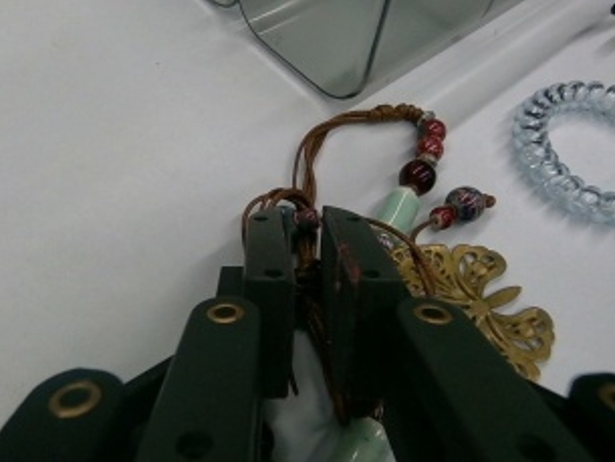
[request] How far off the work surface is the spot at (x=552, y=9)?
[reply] It's 0.0cm up.
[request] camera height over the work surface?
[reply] The camera is at 10.4cm.
